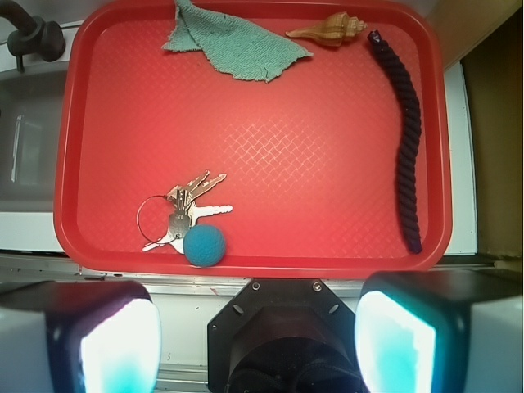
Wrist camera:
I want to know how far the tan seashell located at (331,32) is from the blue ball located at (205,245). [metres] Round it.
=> The estimated distance from the blue ball to the tan seashell is 0.28 m.
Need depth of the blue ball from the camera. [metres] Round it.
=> The estimated depth of the blue ball from the camera is 0.27 m.
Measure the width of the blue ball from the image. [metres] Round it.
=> The blue ball is roughly 0.04 m across.
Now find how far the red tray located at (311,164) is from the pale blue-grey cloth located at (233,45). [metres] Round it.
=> Measured in 3D, the distance from the pale blue-grey cloth to the red tray is 0.17 m.
